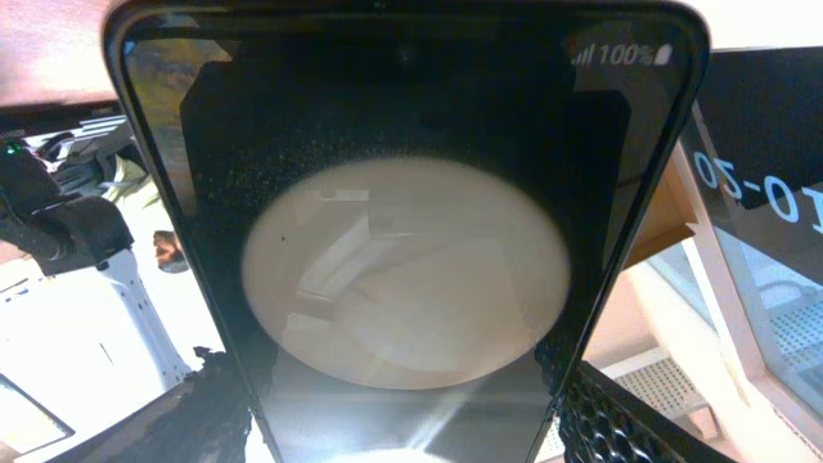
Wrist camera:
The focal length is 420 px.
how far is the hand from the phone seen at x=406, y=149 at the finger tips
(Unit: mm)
56 millimetres

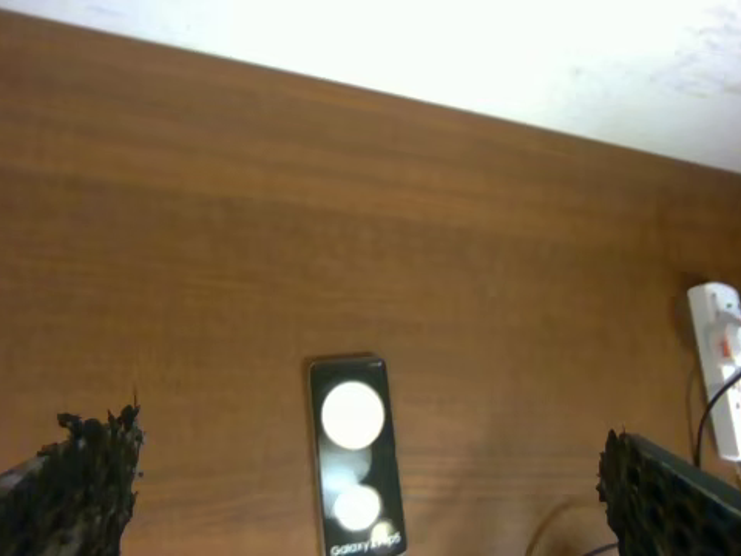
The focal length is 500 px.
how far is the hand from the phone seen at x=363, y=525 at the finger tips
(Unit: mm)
362 millimetres

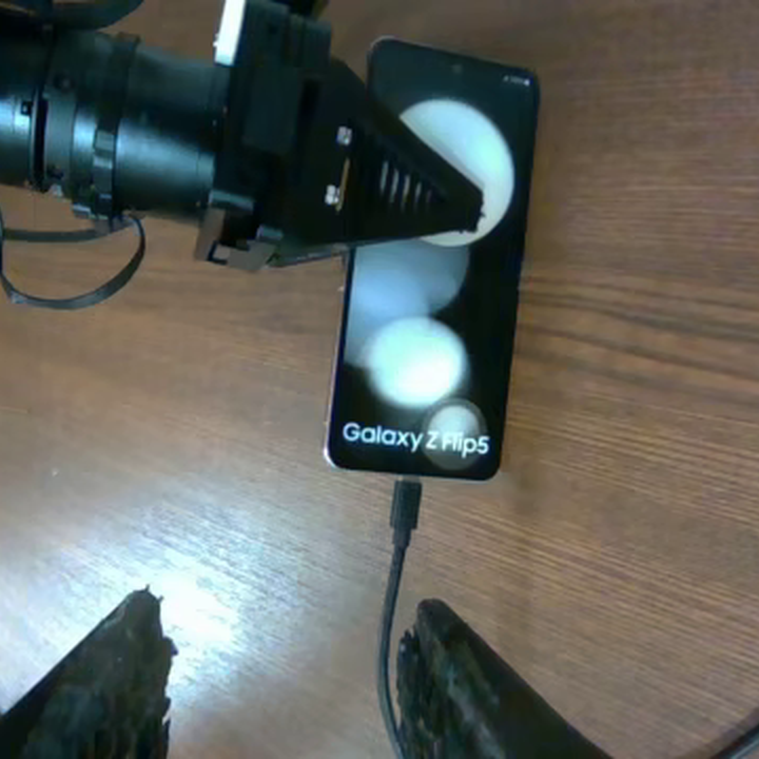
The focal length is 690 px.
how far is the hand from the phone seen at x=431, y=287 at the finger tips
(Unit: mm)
193 millimetres

